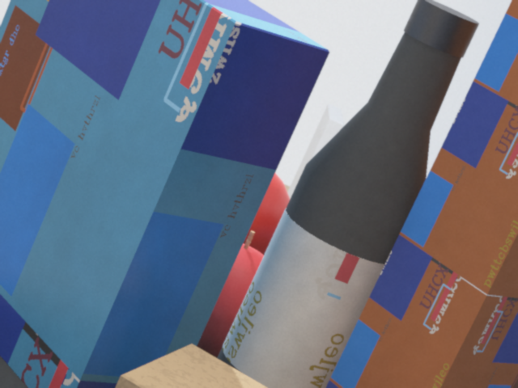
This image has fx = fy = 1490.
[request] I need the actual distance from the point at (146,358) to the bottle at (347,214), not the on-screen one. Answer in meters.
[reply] ~0.111 metres
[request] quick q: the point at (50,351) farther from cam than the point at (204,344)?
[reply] nope
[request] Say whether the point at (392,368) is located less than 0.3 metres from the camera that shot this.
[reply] nope
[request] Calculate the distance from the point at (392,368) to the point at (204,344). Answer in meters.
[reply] About 0.151 metres apart.
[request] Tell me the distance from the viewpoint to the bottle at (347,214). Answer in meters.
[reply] 0.669 metres from the camera.
